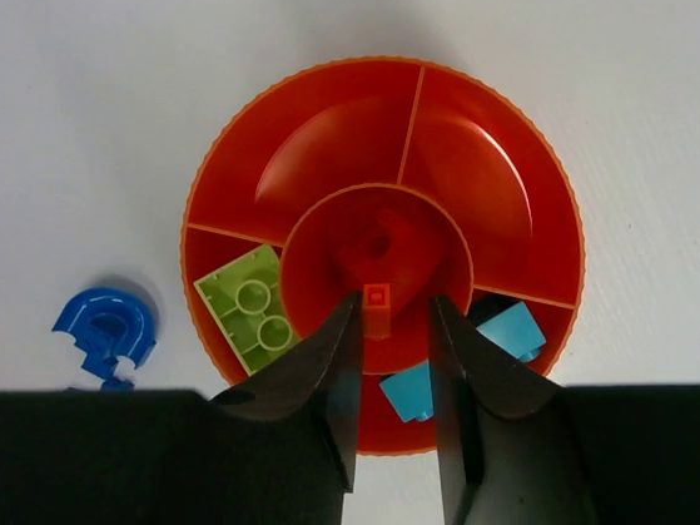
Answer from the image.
Question: The bowl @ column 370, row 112: nearer than 22 cm to the end effector's fingertips? (yes/no)
Answer: Yes

Question: Please estimate the fingertips' distance from the tiny orange brick @ column 378, row 307.
Answer: 1 cm

Question: How far should I advance the hand so its fingertips are level with the lime brick @ column 252, row 305?
Answer: 2 cm

Question: gripper has to go right for the lime brick @ column 252, row 305? (yes/no)
Answer: No

